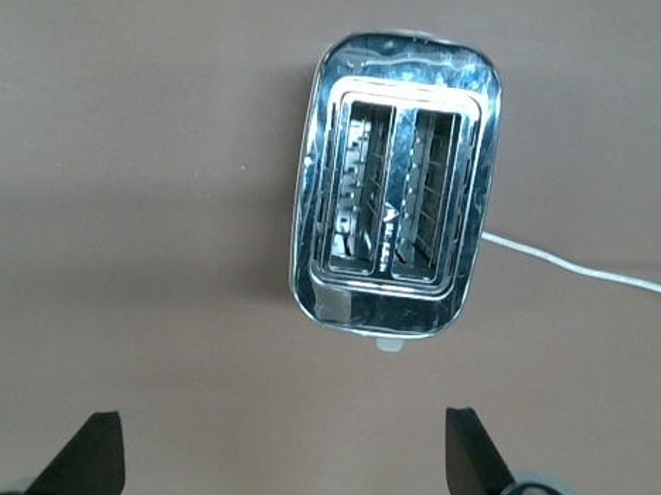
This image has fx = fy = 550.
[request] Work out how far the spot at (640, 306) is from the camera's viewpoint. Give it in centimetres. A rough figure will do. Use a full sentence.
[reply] The z-distance from the camera to the spot at (640, 306) is 65 centimetres.
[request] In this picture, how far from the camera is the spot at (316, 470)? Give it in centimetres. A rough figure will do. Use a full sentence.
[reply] The spot at (316, 470) sits 69 centimetres from the camera.
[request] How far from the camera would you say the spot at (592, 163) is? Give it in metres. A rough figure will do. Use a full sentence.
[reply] The spot at (592, 163) is at a depth of 0.61 metres.
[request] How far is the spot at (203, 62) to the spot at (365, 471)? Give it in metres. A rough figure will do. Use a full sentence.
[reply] As the crow flies, the spot at (203, 62) to the spot at (365, 471) is 0.52 metres.
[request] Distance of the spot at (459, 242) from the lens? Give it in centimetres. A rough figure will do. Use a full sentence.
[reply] The spot at (459, 242) sits 45 centimetres from the camera.
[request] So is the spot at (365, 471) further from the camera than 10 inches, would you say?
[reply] yes
